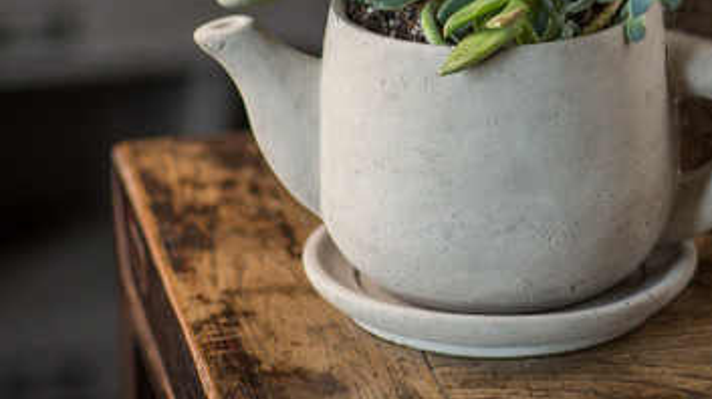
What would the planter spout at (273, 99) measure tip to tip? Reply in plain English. Best guess, 7.4 cm.
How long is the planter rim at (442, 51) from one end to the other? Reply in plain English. Around 10.7 cm long.
